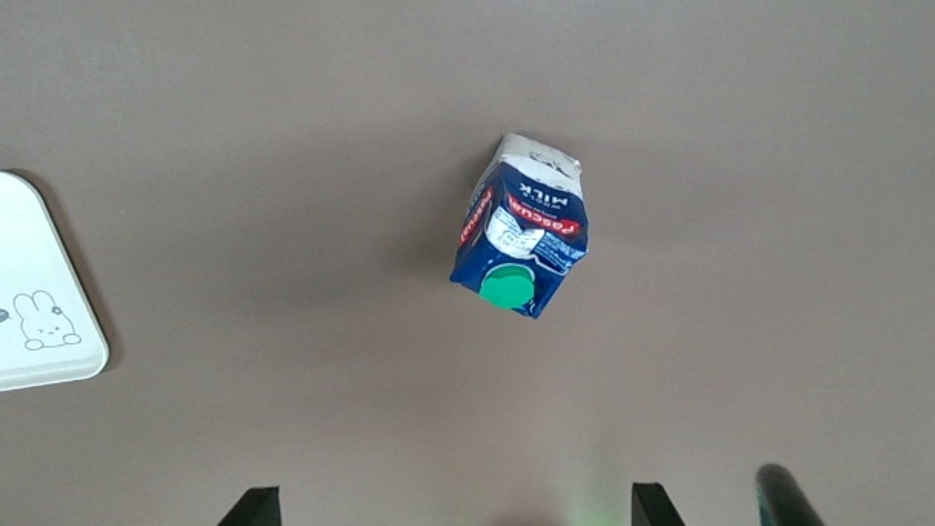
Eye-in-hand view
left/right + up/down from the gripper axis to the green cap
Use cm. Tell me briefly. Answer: Approximately 2.1 centimeters right and 3.2 centimeters up.
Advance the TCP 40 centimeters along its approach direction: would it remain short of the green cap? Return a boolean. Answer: false
